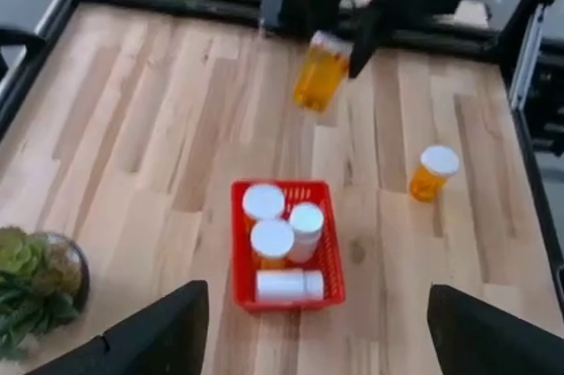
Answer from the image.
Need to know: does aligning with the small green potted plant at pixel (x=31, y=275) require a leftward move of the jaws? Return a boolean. true
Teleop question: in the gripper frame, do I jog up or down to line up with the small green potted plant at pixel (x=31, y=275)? down
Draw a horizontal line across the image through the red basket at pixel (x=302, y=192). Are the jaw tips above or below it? below
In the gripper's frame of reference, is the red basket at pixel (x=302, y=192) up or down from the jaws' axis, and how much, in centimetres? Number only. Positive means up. -7.4
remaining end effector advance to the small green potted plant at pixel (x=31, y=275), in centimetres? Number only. 24.2
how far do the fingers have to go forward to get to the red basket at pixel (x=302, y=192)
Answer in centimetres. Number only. 39.8
